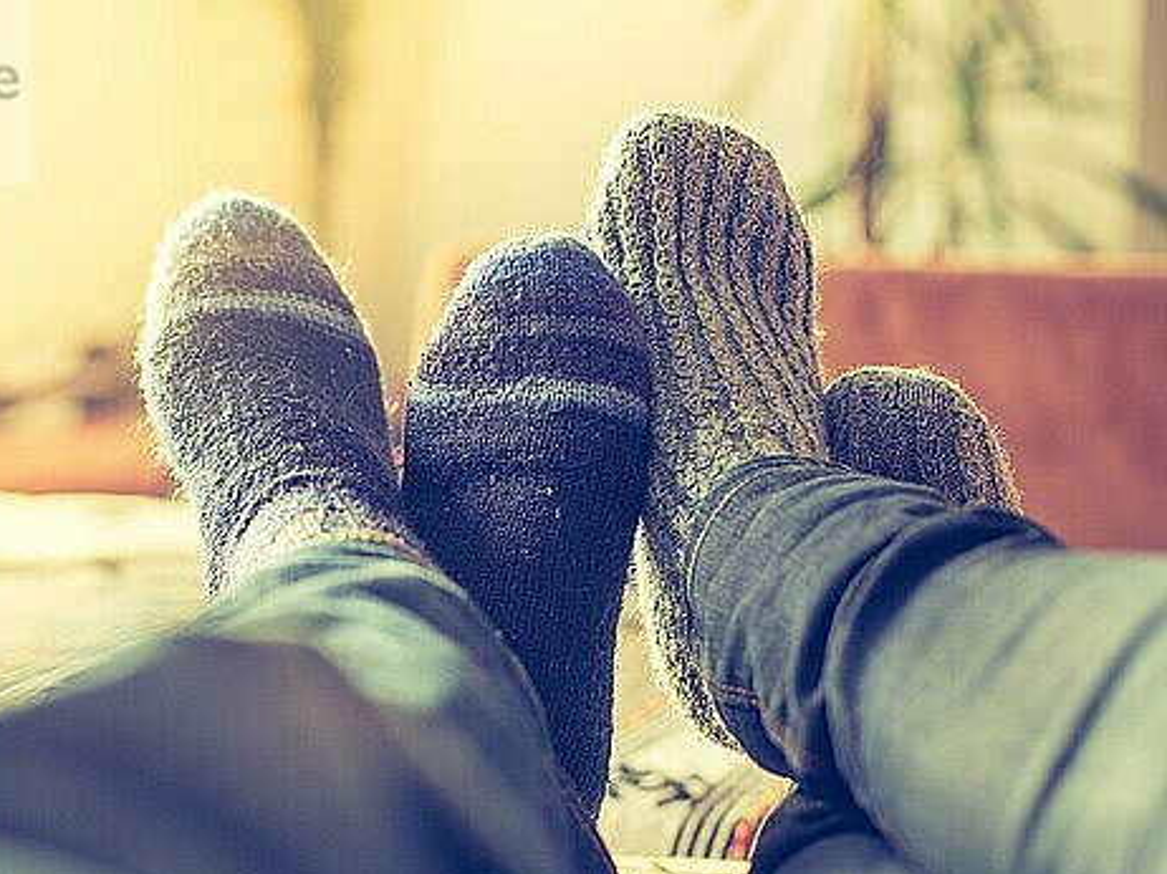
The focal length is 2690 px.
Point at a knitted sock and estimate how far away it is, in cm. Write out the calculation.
Pixel: (706, 342)
Endpoints: (706, 125), (711, 736)
Size in the image = sqrt((711 - 706)**2 + (736 - 125)**2) = 611 px
Actual size ~ 26.1 cm
Distance = focal length * actual size / size in the image = 2690 * 26.1 / 611 = 114.9 cm
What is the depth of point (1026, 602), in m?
0.721
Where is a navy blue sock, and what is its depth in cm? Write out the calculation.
Pixel: (536, 471)
Endpoints: (516, 243), (592, 814)
Size in the image = sqrt((592 - 516)**2 + (814 - 243)**2) = 576 px
Actual size ~ 23.0 cm
Distance = focal length * actual size / size in the image = 2690 * 23.0 / 576 = 107.4 cm
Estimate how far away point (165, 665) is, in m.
0.698
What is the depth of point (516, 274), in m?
1.133
